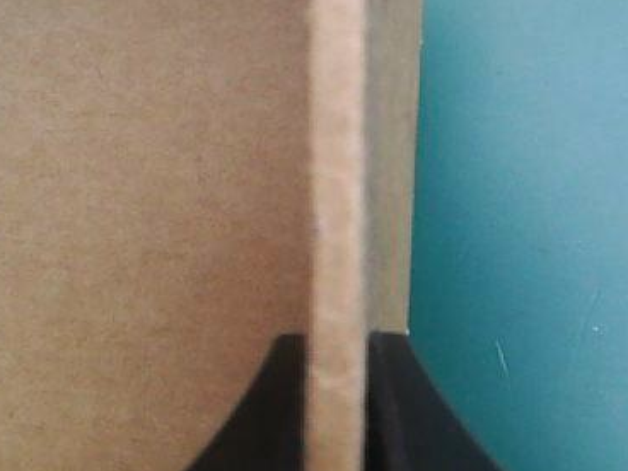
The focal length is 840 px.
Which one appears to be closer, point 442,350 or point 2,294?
point 2,294

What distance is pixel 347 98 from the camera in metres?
0.08

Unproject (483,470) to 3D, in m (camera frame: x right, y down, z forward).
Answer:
(0.017, 0.023, 0.086)

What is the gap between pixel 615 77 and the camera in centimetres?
27.6

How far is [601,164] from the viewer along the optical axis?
27.8 cm

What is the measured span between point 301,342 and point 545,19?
0.20m

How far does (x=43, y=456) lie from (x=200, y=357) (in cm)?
4.5

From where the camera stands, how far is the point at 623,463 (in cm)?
27.9

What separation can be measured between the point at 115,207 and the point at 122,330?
0.092ft

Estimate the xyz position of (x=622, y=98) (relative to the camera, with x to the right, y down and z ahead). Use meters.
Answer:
(0.102, -0.046, 0.276)

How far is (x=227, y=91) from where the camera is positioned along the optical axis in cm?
18.1

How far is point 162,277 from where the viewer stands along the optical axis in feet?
0.62

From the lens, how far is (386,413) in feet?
0.32

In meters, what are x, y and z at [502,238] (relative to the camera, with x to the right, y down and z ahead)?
(0.064, 0.001, 0.284)

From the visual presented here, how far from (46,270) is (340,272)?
12.3 cm

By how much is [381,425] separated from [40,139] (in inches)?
4.85

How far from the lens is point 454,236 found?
28.7cm

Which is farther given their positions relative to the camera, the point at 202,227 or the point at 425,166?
the point at 425,166

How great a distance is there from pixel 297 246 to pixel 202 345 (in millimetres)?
32

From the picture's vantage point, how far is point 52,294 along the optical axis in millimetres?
194

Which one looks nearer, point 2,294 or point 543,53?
point 2,294
